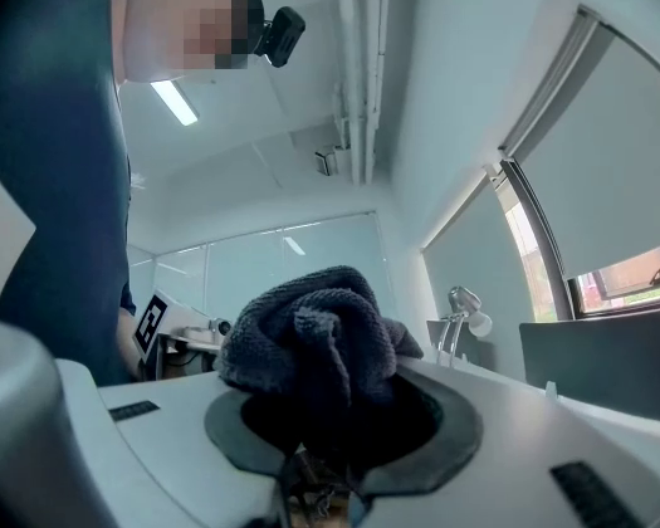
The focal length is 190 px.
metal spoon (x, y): not in this picture
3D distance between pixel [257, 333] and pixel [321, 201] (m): 2.4
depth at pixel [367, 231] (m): 2.1
